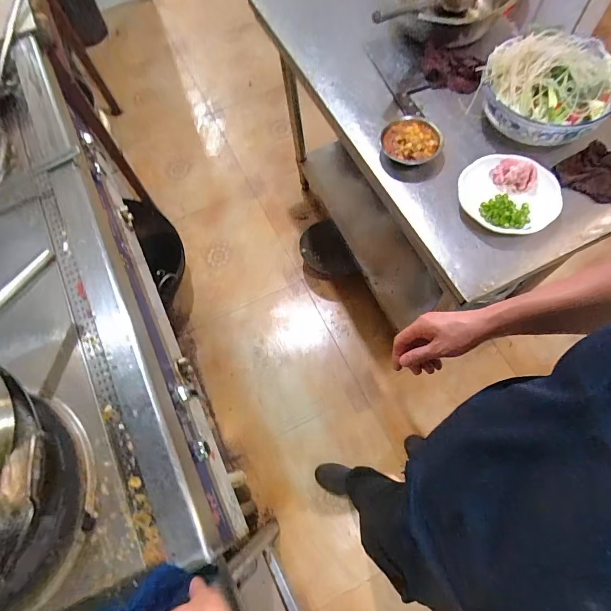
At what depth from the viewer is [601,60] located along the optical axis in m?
0.907

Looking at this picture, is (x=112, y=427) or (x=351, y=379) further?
(x=351, y=379)

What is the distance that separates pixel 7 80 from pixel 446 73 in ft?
4.412

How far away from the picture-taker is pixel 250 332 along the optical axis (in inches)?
67.54

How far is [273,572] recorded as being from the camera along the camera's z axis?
104.0cm

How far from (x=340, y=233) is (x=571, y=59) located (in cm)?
98.8

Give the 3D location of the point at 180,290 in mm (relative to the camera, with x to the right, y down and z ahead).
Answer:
(-587, -57, 1760)

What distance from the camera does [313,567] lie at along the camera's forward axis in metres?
1.201

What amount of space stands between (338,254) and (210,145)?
4.272 ft

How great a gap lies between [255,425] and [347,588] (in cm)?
68.7

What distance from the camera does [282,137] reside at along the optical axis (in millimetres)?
2397

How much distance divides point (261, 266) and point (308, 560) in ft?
4.379

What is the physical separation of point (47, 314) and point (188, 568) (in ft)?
2.279

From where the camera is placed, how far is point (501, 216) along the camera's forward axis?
810 millimetres

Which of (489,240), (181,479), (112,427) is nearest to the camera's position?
(181,479)

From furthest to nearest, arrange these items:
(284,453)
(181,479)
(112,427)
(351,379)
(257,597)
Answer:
(351,379), (284,453), (257,597), (112,427), (181,479)

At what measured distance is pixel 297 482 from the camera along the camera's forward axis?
1.312 m

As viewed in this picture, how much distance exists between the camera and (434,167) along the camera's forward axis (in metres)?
0.918

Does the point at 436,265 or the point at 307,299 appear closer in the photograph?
the point at 436,265

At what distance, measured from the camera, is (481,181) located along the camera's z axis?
0.909 metres

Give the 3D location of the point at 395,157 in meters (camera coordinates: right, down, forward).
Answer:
(0.224, -0.352, 0.924)

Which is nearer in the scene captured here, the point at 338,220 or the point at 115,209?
the point at 115,209

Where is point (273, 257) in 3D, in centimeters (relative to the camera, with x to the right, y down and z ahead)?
(-15.7, -23.3, 191.5)
